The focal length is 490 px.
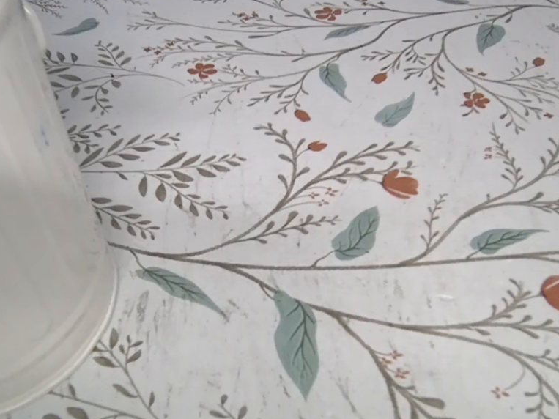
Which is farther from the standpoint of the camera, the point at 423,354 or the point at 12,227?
the point at 423,354

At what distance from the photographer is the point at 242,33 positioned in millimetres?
314

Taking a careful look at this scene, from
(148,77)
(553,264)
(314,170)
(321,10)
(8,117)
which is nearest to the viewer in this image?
(8,117)

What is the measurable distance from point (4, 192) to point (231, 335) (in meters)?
0.086

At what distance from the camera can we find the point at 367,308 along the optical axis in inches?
7.06

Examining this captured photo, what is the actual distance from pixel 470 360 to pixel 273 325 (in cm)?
6.7

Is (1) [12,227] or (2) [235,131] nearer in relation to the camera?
(1) [12,227]

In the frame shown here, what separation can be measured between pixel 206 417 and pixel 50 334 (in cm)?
5.4

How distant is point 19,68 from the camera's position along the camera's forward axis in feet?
0.386

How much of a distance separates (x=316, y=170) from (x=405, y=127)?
0.053 meters

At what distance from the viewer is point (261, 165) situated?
0.762 feet

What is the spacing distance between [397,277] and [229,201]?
76mm

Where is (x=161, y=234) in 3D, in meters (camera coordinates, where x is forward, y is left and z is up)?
(0.201, 0.049, -0.011)

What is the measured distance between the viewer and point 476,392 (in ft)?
0.519

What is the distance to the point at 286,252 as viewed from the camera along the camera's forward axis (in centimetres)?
19.7

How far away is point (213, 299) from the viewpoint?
180 mm

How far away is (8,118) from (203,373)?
0.092m

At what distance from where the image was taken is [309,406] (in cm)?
15.3

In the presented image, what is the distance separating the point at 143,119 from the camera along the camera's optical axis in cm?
25.4

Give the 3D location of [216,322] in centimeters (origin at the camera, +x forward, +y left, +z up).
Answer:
(17.3, 2.3, -3.9)

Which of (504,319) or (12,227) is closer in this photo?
(12,227)

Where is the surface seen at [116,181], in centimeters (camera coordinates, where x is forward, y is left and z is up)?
(22.3, 7.4, 1.1)

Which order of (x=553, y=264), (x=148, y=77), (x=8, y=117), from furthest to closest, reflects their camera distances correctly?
(x=148, y=77)
(x=553, y=264)
(x=8, y=117)
